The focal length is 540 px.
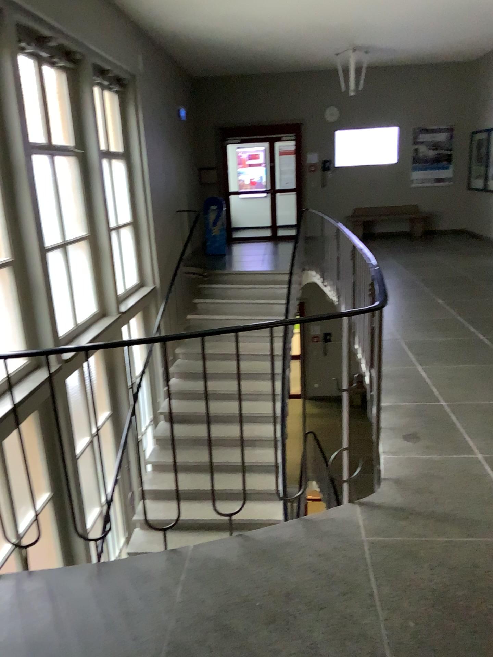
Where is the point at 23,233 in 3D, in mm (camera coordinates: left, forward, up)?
(1743, 4262, 688)

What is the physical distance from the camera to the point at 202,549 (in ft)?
7.32

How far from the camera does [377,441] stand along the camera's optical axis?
306 centimetres

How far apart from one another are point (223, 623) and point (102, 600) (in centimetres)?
46

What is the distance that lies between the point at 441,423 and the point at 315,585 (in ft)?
5.17

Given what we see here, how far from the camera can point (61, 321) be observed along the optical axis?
4730 millimetres

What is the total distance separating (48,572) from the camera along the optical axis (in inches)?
83.9

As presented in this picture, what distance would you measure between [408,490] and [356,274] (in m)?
2.05

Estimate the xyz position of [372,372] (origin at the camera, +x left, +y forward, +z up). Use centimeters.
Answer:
(-80, 342, -32)

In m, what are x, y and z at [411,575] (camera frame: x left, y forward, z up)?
(-0.62, 2.04, -0.95)

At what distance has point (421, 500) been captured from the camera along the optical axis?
8.18 ft

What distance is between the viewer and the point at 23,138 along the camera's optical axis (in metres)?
4.12

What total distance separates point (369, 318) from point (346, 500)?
1.31 metres

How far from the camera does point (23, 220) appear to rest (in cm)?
425

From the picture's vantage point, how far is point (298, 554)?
2178 millimetres

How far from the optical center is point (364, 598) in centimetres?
194
